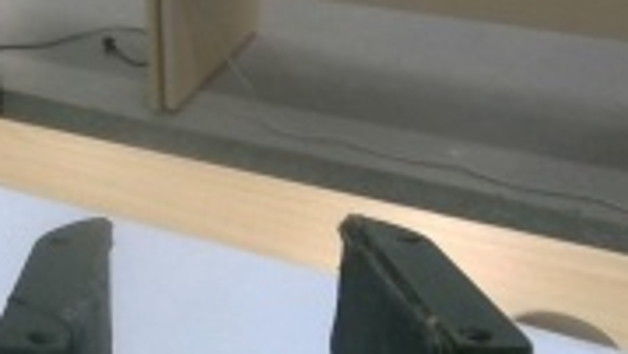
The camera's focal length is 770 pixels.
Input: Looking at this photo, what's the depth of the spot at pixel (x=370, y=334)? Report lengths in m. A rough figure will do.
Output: 0.09 m
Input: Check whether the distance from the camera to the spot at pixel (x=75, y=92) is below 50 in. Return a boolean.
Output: False
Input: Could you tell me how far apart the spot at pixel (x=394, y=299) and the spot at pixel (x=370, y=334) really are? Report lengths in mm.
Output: 8 mm
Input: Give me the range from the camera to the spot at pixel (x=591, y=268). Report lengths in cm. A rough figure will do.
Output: 41 cm
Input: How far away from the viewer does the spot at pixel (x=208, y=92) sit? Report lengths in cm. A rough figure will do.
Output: 200 cm
